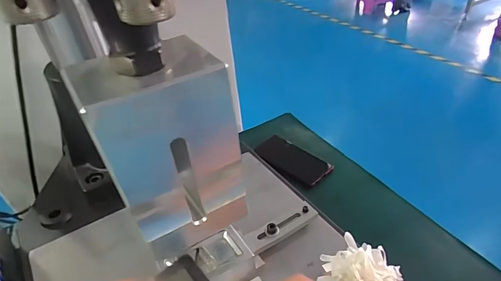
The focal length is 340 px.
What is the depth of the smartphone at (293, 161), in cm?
69.2
